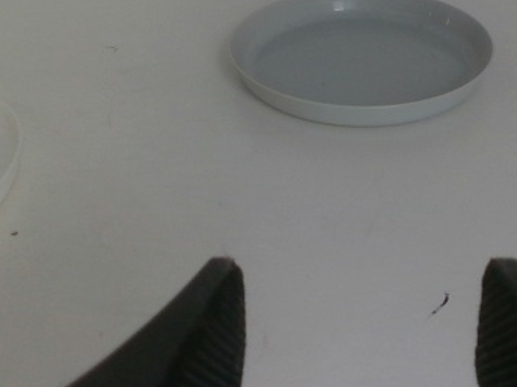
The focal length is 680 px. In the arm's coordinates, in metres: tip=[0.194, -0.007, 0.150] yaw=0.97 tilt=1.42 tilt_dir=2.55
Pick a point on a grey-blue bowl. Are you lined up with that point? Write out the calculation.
Grey-blue bowl: pixel (360, 54)
Going straight down, the gripper lands: below the picture
Error right in the picture ≈ 0.013 m
Error up in the picture ≈ 0.386 m
Picture right, in the arm's axes = (cos(yaw), sin(yaw)) = (cos(0.97), sin(0.97)) = (0.565, 0.825)
Picture up, in the arm's axes = (-sin(yaw), cos(yaw)) = (-0.825, 0.565)
Move = error right × picture right + error up × picture up = 0.013 × (0.565, 0.825) + 0.386 × (-0.825, 0.565) = (-0.311, 0.229) m
Goal = tip + move = (0.194, -0.007) + (-0.311, 0.229) = (-0.117, 0.222) m
Distance to move = √((-0.311)² + 0.229²) = 0.386 m
Lined up (within 0.02 m)? 0.386 ≥ 0.02, so no
